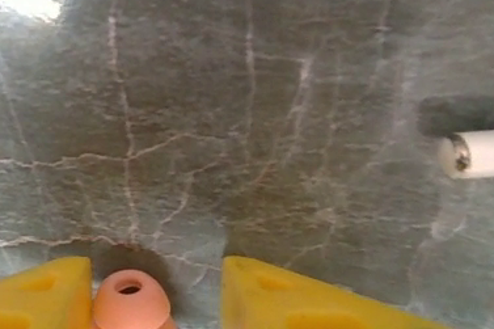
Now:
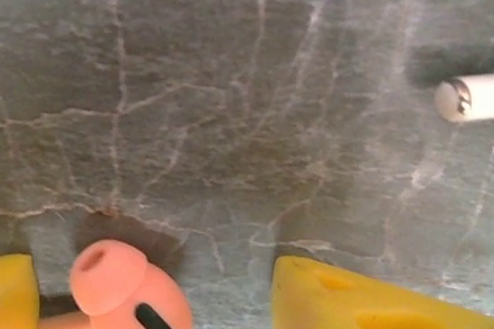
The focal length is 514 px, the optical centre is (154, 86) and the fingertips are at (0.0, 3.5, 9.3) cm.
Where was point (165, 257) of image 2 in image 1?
[185, 289]
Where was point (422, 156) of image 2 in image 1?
[439, 208]
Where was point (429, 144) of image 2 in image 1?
[444, 196]
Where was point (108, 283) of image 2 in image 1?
[127, 311]
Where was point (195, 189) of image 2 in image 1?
[207, 228]
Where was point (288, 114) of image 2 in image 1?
[290, 163]
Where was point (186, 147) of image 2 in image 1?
[194, 190]
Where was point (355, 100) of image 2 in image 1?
[358, 151]
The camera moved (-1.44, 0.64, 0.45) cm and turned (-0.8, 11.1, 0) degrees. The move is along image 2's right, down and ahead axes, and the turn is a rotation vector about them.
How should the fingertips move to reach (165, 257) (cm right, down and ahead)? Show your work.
In image 1: (185, 289)
Lens distortion: small
Corrected for the turn = (185, 289) rotated by (0.8, -11.1, 0) degrees = (85, 282)
Parallax in x = 85 - 165 = -80 px
Pixels from centre = 85 - 154 = -69 px
Depth = (focal length * move right - pixels from centre * move ahead) / parallax = (514 * (-1.44) - (-69) * 0.45) / (-80) = (-740.16 - (-31.05)) / (-80) = -709.11 / (-80) = 8.9 cm
Right of the camera = (x - centre x) * depth / focal length = (165 - 154) * 8.9 / 514 = 0.2 cm
Down from the camera = (y - centre y) * depth / focal length = (257 - 86) * 8.9 / 514 = 3.0 cm
From the fingertips = (right, down, depth) - fingertips = (0.2, 3.0, 8.9) - (0.0, 3.5, 9.3) = (0.2, -0.5, -0.4) cm
Between the fingers? yes
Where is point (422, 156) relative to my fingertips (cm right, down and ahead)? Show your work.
In image 1: (439, 208)
Lens distortion: small
Corrected for the turn = (439, 208) rotated by (0.8, -11.1, 0) degrees = (319, 191)
Parallax in x = 319 - 422 = -103 px
Pixels from centre = 319 - 154 = 165 px
Depth = (focal length * move right - pixels from centre * move ahead) / parallax = (514 * (-1.44) - 165 * 0.45) / (-103) = (-740.16 - 74.25) / (-103) = -814.41 / (-103) = 7.9 cm
Right of the camera = (x - centre x) * depth / focal length = (422 - 154) * 7.9 / 514 = 4.1 cm
Down from the camera = (y - centre y) * depth / focal length = (156 - 86) * 7.9 / 514 = 1.1 cm
From the fingertips = (right, down, depth) - fingertips = (4.1, 1.1, 7.9) - (0.0, 3.5, 9.3) = (4.1, -2.4, -1.4) cm
Between the fingers? no
